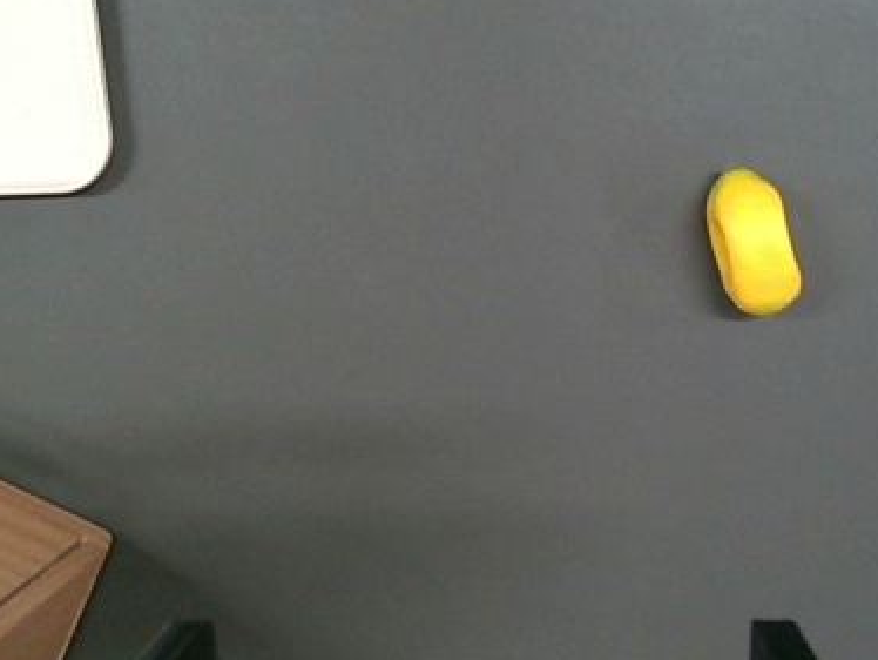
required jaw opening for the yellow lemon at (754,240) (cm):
4.5
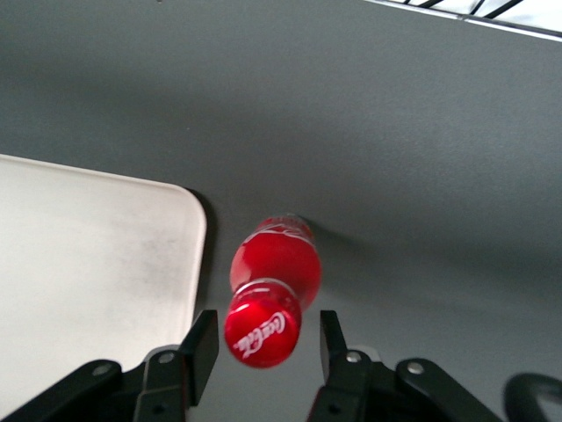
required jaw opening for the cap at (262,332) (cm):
2.4
